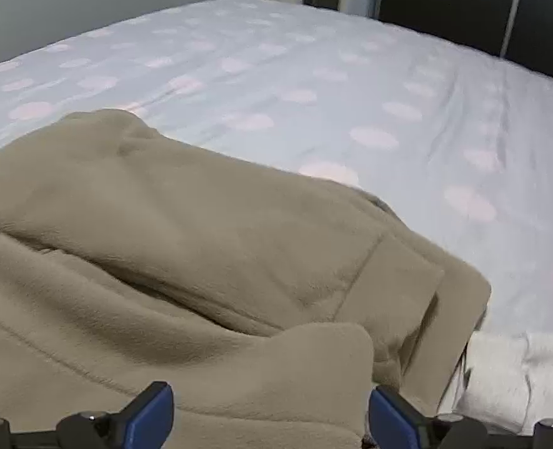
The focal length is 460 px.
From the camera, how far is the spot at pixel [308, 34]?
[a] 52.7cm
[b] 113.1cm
[b] 113.1cm
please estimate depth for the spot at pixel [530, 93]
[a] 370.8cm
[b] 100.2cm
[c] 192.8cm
[b] 100.2cm
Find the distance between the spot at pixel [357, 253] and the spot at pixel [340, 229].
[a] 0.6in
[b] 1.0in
[b] 1.0in
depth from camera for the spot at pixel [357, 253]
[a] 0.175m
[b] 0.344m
[b] 0.344m
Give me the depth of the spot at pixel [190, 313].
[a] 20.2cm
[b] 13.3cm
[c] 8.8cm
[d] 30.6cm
[d] 30.6cm
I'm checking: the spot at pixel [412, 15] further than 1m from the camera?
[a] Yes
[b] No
[a] Yes
